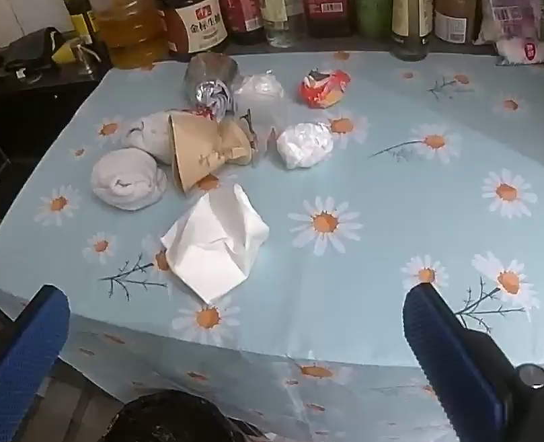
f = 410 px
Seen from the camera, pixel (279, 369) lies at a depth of 33.1cm.
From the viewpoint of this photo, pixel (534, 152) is 38.0cm away.
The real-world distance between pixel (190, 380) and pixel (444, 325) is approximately 41.1cm.
